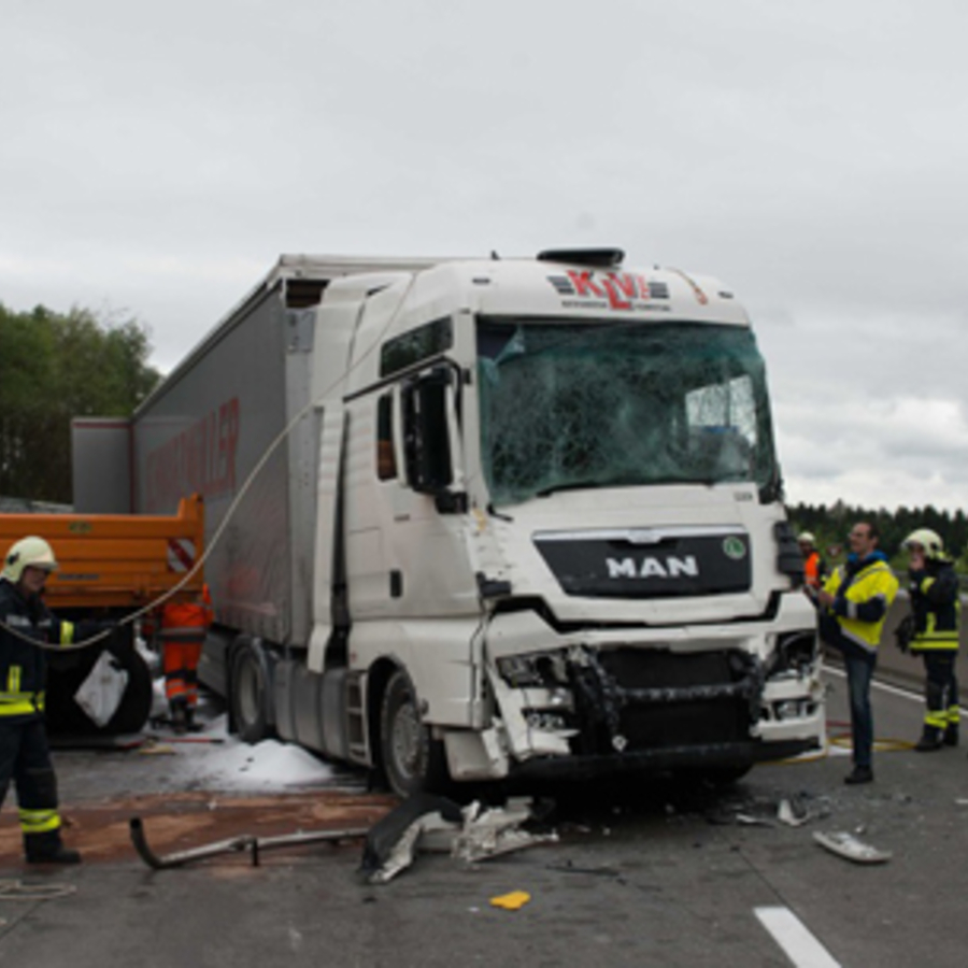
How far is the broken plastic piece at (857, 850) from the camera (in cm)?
732.8
